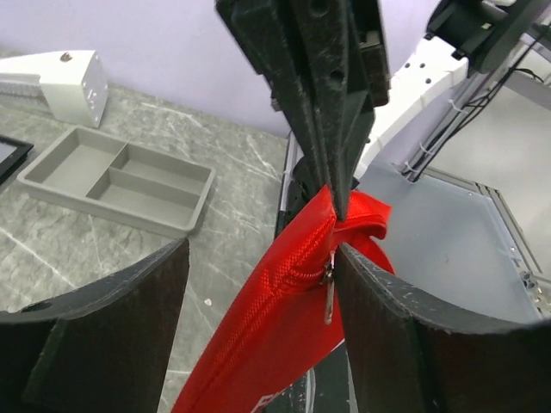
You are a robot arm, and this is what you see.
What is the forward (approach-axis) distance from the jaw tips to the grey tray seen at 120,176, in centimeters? 26.8
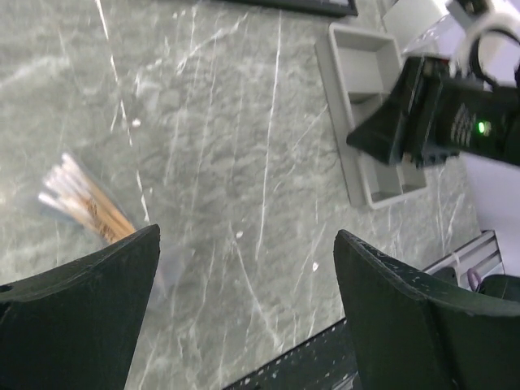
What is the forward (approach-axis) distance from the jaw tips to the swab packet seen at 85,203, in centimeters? 6.2
